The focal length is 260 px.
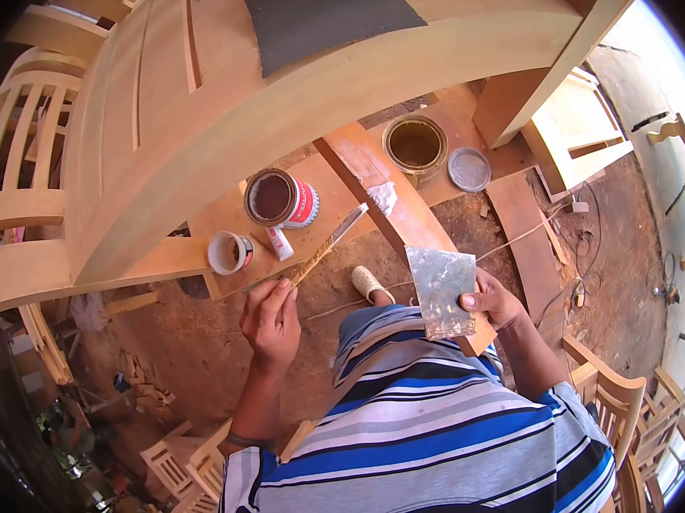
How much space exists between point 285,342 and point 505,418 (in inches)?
10.03

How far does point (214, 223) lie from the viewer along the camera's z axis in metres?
0.62

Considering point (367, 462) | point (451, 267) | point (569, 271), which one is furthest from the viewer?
point (569, 271)

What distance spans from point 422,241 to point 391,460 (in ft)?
0.72

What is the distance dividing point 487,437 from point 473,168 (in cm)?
47.8

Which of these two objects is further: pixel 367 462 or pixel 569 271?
pixel 569 271

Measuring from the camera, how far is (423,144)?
505mm

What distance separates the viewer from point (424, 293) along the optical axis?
26.0 centimetres

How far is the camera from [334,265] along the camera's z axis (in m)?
1.33

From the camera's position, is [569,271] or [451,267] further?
[569,271]

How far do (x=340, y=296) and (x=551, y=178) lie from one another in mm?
1107

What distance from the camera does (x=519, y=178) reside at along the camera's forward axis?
1037 mm

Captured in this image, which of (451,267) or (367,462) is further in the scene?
(451,267)

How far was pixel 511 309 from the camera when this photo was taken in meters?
0.28

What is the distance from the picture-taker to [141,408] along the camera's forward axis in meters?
1.94

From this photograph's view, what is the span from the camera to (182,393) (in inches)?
69.23

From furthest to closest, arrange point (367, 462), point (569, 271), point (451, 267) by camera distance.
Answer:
point (569, 271)
point (451, 267)
point (367, 462)

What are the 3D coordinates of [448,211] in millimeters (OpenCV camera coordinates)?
(499, -216, 1163)

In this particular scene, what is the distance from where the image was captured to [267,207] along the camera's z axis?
48.2cm

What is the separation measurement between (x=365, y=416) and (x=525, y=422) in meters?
0.15

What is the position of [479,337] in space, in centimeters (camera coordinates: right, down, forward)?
(16.4, 9.5, 27.2)

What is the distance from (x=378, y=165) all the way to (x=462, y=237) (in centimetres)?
103.2

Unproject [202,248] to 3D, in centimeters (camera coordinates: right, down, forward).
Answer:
(-32.4, -2.2, 55.1)
